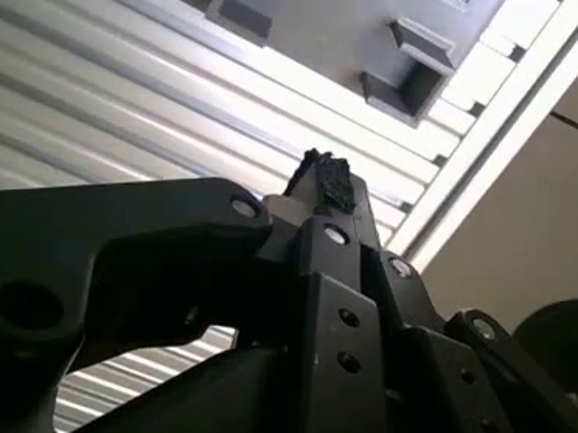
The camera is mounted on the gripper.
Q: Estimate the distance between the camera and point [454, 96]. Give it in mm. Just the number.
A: 367
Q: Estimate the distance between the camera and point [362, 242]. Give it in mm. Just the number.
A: 127
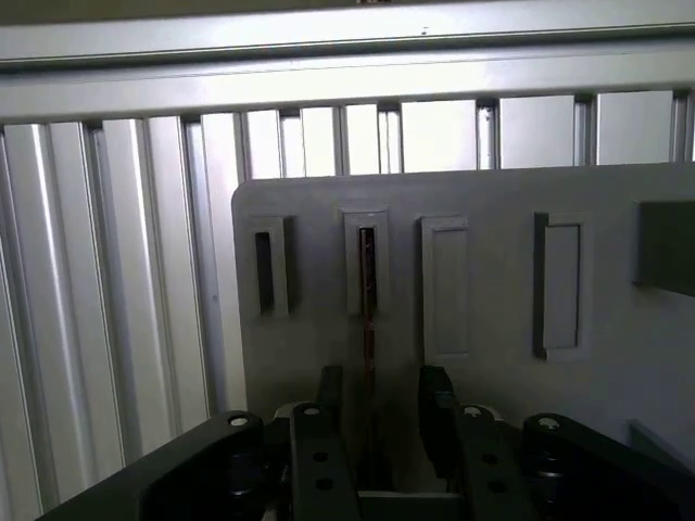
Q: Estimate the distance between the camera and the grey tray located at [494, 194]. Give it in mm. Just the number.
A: 166
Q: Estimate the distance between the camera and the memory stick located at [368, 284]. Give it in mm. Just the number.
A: 161
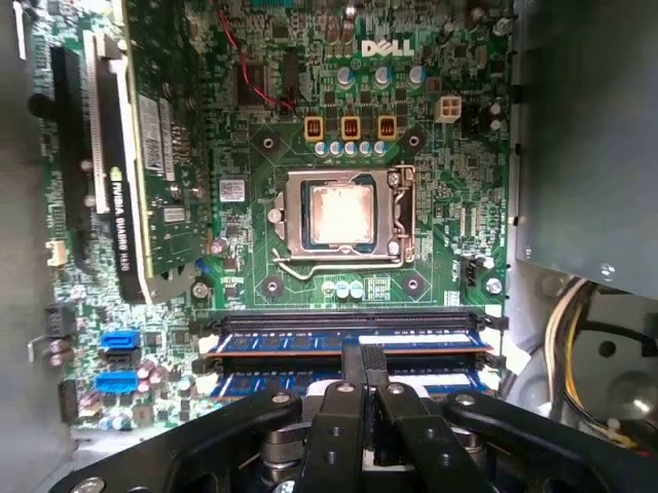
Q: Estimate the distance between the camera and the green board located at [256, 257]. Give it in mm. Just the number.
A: 217
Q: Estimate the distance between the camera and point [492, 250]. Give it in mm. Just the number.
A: 216
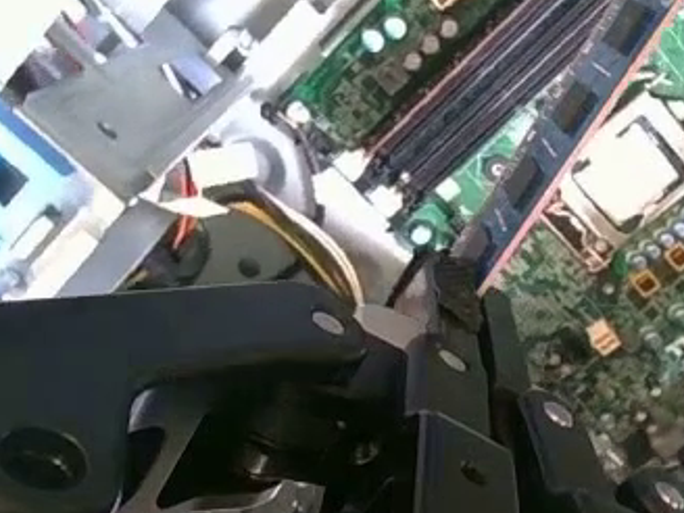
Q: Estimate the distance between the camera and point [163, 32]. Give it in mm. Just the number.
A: 325
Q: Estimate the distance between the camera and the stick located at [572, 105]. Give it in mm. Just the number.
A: 157
